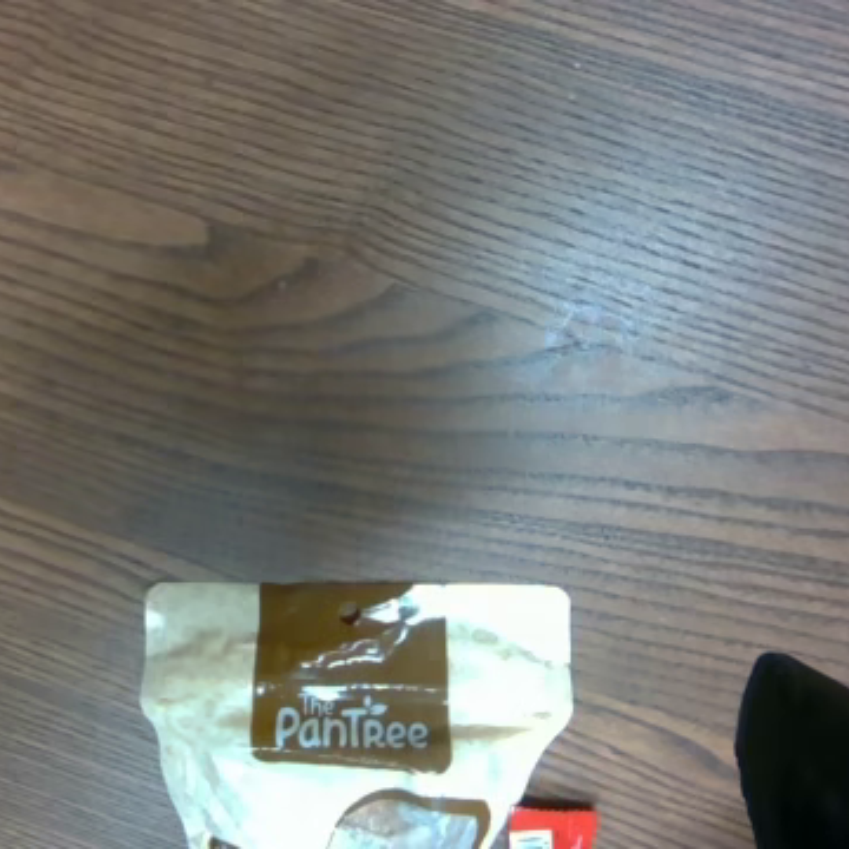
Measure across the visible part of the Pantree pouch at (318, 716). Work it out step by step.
Real size ≈ 15.3 cm
Edges: (149, 716), (569, 716)
Size in the image = 569 - 149 = 420 px
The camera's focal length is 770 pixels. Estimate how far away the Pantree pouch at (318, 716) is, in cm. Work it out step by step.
Distance from the camera = focal length × real size / size in the image = 770 × 15.3 / 420 = 28.1 cm
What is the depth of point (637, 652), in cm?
27.9
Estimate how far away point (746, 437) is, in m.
0.26
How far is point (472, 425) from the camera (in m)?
0.27
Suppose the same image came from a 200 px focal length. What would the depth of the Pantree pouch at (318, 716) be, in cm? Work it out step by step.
Distance from the camera = focal length × real size / size in the image = 200 × 15.3 / 420 = 7.3 cm
